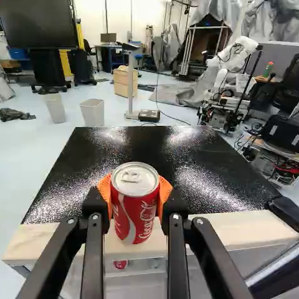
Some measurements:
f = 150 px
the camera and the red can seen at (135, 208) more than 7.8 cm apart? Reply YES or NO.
YES.

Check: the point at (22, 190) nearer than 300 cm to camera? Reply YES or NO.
YES.

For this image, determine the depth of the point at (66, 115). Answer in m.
2.556

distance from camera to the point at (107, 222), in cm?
13.3

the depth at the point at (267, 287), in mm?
282

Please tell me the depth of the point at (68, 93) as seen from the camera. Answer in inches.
147.2

